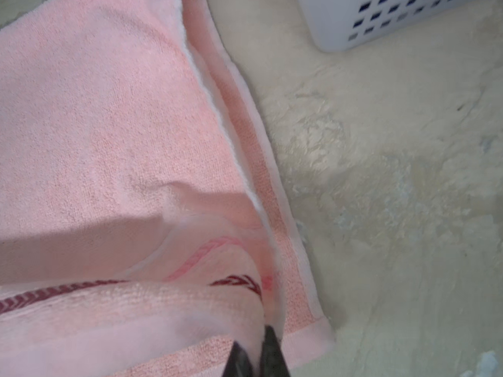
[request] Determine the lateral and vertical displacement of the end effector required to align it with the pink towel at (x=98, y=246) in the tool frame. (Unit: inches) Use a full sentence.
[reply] The sideways and vertical offset from the gripper's axis to the pink towel at (x=98, y=246) is 4.5 in left and 1.1 in down.
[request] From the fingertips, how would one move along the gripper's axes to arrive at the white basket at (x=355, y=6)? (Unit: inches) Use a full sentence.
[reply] The arm brings its fingertips to the white basket at (x=355, y=6) by translating the gripper 2.2 in right, 4.4 in up and 4.1 in forward.
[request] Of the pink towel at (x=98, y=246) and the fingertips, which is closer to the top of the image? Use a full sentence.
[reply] The pink towel at (x=98, y=246) is closer to the top edge than the fingertips.
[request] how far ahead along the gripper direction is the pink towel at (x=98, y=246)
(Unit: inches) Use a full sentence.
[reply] Only counting the approach direction, the pink towel at (x=98, y=246) is forward of the fingertip plane by 3.7 in.
